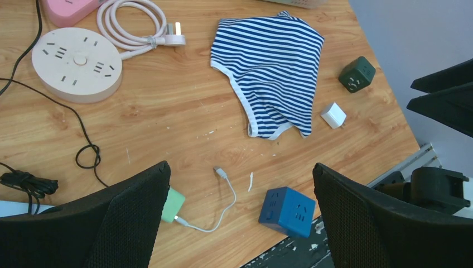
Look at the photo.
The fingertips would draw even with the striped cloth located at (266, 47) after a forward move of thirty-seven centimetres.
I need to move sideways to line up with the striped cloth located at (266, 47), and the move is five centimetres to the right.
